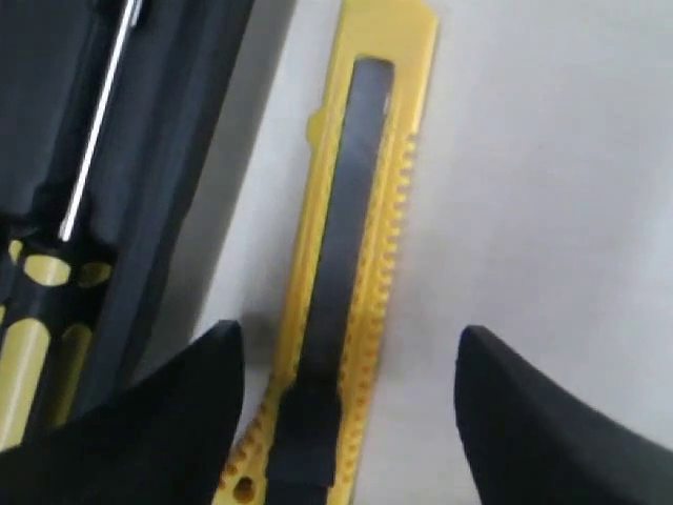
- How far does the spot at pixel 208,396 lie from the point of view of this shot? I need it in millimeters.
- 82 mm
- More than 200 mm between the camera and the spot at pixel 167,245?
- No
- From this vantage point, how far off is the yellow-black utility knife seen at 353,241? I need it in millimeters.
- 124 mm
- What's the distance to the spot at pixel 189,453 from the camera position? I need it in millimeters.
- 64 mm
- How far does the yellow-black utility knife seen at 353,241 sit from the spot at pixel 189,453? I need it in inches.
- 2.7 in
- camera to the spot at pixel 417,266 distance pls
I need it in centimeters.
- 13.1 cm
